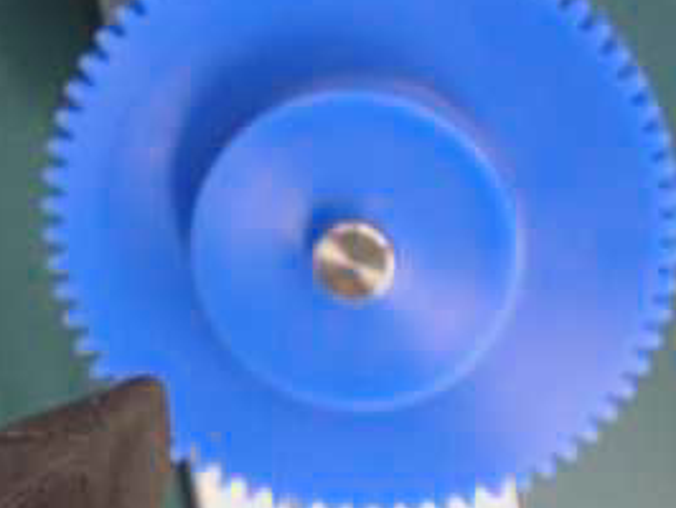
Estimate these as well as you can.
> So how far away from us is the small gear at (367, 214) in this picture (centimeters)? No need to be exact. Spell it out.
Twenty centimetres
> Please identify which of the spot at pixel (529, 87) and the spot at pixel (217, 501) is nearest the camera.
The spot at pixel (529, 87)
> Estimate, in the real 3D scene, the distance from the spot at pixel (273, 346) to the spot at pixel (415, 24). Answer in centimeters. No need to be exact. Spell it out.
Four centimetres
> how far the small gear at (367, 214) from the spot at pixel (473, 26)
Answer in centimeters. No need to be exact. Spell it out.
Three centimetres
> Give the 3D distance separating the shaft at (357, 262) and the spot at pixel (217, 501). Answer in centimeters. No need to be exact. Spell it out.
Sixteen centimetres
